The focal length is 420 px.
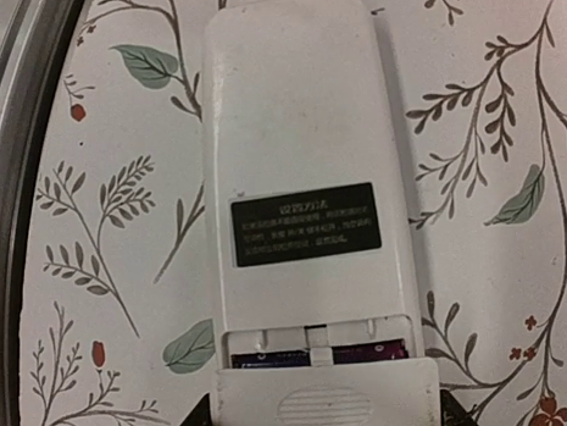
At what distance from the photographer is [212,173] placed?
0.113m

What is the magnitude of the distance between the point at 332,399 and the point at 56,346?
0.335 ft

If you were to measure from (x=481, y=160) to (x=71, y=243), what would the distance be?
0.139 metres

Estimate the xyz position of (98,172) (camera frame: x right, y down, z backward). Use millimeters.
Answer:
(-66, -14, -137)

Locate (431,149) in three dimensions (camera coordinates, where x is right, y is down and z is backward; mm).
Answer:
(45, -19, -122)

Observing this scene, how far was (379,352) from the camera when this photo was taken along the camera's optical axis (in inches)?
3.91

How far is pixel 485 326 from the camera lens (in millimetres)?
110

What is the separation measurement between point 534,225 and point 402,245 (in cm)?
4.8

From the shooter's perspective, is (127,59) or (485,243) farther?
(127,59)

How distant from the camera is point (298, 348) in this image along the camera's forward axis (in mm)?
102

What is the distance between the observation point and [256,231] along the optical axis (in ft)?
0.351

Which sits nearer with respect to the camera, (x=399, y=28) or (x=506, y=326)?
(x=506, y=326)

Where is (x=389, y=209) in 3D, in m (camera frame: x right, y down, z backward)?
(0.027, -0.001, -0.104)

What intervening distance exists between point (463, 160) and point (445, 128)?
0.038 feet

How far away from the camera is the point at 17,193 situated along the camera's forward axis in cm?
14.4

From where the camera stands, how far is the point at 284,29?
0.118 m

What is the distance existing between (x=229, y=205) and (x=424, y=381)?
0.065 meters

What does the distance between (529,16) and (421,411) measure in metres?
0.140

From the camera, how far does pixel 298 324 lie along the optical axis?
0.334 feet

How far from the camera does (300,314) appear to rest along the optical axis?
4.01 inches
